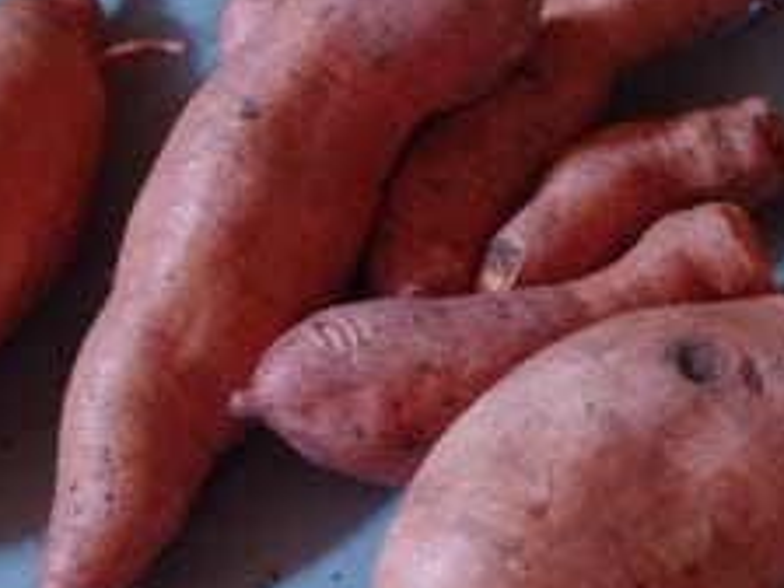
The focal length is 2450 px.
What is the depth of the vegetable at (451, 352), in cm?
63.1
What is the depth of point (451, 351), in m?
0.610
